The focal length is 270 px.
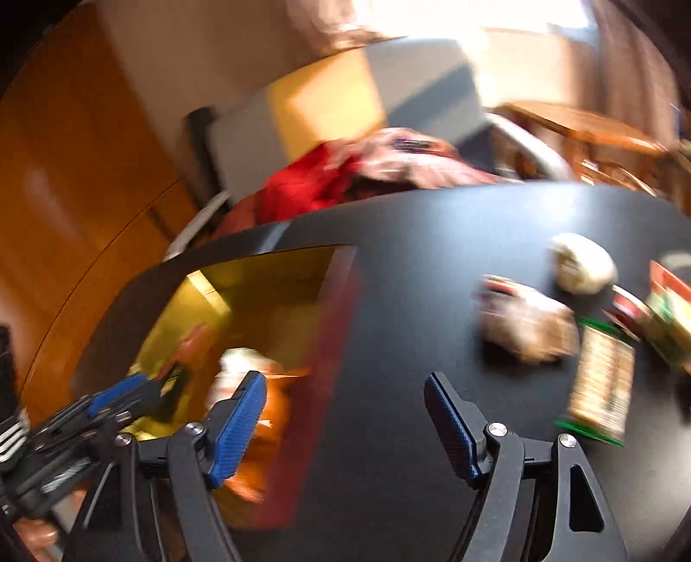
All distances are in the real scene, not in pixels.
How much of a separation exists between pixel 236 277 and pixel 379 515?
1.123ft

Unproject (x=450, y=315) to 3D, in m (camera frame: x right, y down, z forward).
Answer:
(0.100, 0.011, 0.237)

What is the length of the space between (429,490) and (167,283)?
681 mm

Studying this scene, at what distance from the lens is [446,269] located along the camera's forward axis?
27.6 cm

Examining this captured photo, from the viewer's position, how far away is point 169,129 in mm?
1056

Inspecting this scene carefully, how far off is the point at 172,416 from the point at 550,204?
60.2 centimetres

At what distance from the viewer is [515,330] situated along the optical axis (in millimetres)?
173

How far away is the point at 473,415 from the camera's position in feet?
0.26

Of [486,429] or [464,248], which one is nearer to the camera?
[486,429]

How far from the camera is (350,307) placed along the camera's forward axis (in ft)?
0.86

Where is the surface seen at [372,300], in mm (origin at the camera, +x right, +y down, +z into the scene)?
(30, -3, 284)

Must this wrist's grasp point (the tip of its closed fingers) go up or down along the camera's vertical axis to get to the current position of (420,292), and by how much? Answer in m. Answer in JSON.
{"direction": "up", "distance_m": 0.047}

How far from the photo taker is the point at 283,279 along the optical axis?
341 mm

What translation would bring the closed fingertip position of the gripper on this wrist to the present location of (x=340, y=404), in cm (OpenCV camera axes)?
(-0.5, 4.9, 8.6)

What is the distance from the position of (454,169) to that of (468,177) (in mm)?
38

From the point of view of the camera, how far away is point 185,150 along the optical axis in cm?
117.8

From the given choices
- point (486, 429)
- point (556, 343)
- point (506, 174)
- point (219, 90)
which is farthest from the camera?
point (219, 90)

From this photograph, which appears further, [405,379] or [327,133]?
[327,133]

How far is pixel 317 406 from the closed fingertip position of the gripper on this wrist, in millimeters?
80

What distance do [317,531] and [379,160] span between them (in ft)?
2.16

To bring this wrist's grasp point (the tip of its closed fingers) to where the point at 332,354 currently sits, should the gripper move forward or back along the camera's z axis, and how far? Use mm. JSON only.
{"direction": "forward", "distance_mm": 91}

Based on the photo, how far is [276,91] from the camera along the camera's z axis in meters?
0.75

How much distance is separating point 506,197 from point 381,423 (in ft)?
1.18

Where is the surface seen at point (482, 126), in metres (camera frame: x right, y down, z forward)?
(0.463, -0.594, 0.661)

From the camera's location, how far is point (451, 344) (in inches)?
8.55

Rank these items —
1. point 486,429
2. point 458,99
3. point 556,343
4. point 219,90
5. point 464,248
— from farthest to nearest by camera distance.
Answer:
point 219,90 > point 458,99 > point 464,248 > point 556,343 > point 486,429

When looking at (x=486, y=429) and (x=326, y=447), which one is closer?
(x=486, y=429)
